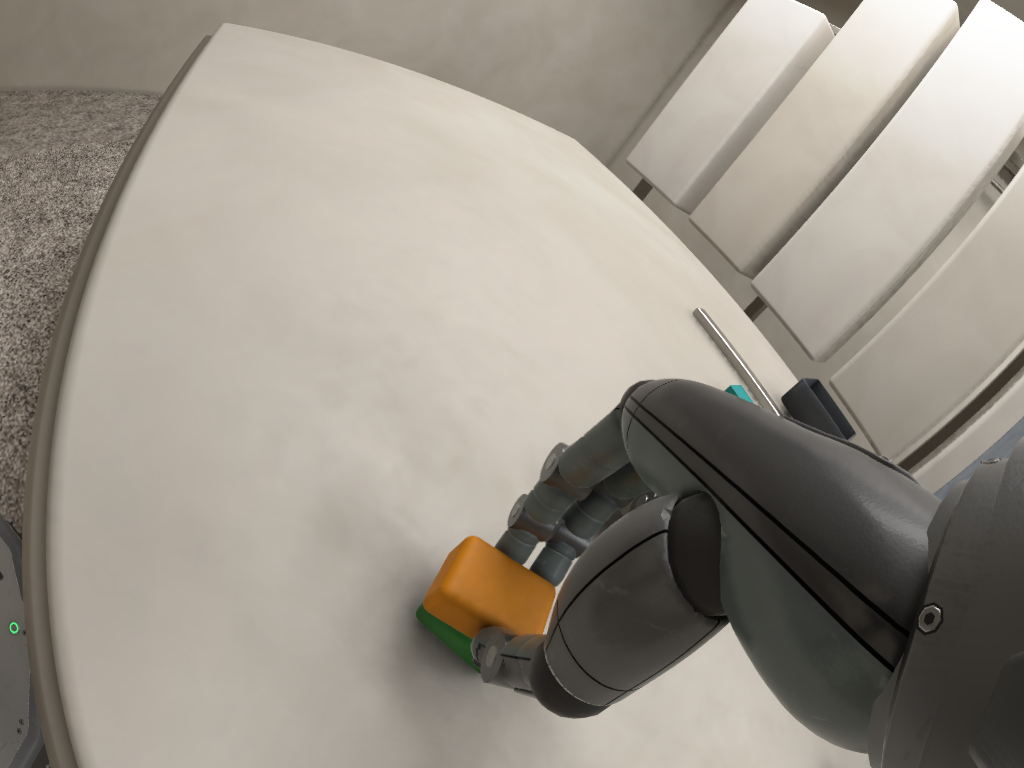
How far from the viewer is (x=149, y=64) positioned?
1.541m

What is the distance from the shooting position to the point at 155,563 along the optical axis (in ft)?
0.492

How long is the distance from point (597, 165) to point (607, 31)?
2.316 m

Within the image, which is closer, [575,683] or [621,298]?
[575,683]

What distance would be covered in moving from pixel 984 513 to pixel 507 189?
28.52 inches

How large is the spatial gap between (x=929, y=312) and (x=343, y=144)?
1423mm

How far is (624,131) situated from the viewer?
3.435m

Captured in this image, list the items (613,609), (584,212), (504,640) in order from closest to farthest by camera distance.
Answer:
(613,609)
(504,640)
(584,212)

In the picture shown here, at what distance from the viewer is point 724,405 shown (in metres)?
0.099

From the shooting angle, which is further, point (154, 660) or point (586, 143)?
point (586, 143)

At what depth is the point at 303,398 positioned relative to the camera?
25.3cm

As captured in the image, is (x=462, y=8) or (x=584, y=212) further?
(x=462, y=8)

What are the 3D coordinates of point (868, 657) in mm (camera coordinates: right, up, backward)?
(46, -36, -39)

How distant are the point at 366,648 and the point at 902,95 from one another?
1.833m

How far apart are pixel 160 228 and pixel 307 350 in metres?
0.168

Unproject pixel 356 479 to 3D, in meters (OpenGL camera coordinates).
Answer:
(-0.085, -0.052, -0.239)

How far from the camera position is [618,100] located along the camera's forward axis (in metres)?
3.144

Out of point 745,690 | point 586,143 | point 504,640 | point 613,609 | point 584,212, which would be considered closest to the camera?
point 613,609

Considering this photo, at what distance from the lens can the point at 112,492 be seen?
15.5 cm

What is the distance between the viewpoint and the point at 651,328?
601 mm

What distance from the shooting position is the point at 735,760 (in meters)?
0.219

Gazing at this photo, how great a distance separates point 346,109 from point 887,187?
141.3cm

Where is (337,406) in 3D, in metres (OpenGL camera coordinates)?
(-0.105, -0.014, -0.263)
